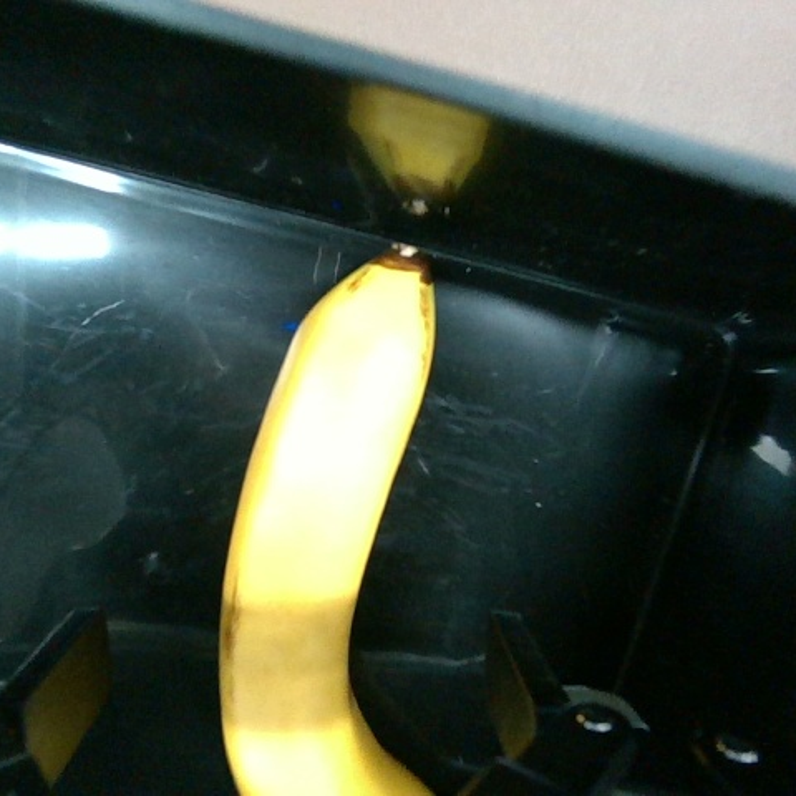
L/R of the banana located at x=344, y=402 w.r.t. gripper ... Right
the banana located at x=344, y=402 depth ... 149 millimeters
